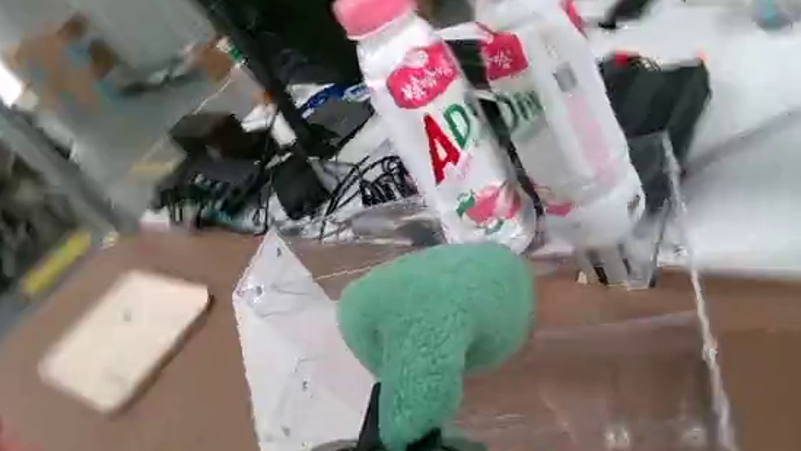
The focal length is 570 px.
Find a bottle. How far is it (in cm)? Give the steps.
Position in the image: (422, 95)
Opposite edges: (393, 142), (474, 99)
Size in pixels = √((474 - 393)² + (142 - 99)²) = 92 px
Real size ≈ 5.4 cm
Distance = focal length × real size / size in pixels = 570 × 5.4 / 92 = 33.5 cm
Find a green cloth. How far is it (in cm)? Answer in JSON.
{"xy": [442, 311], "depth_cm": 14.3}
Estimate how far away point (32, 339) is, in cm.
106.2
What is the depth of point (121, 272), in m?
1.118
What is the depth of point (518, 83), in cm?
29.8
